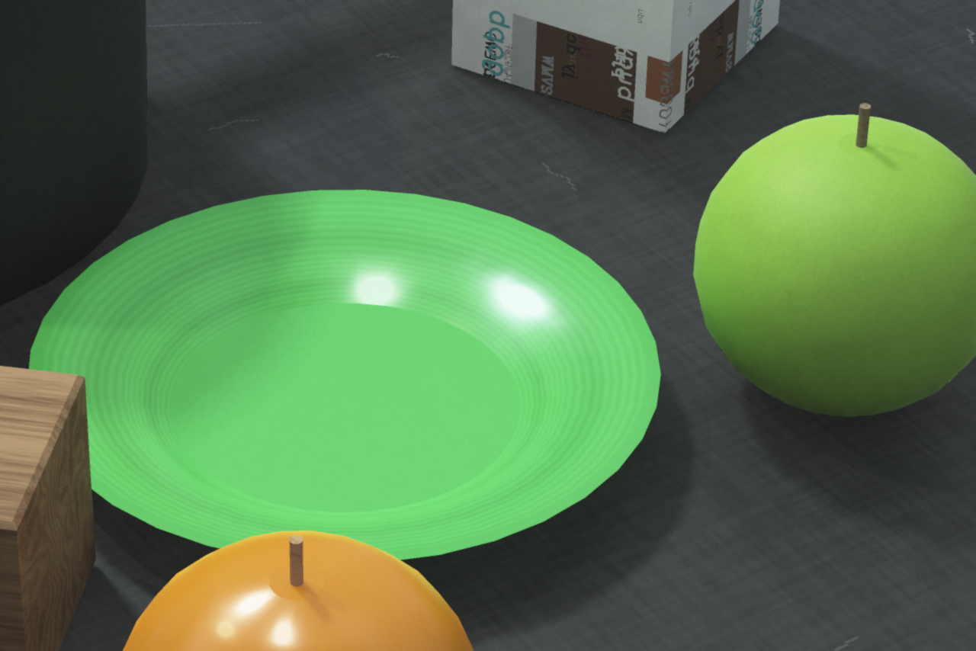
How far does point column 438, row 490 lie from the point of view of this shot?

73.6 centimetres

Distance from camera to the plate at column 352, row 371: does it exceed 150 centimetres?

no

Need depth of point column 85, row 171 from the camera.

80.1 centimetres

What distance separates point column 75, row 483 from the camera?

69.2 centimetres

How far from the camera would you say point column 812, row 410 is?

75.6 centimetres

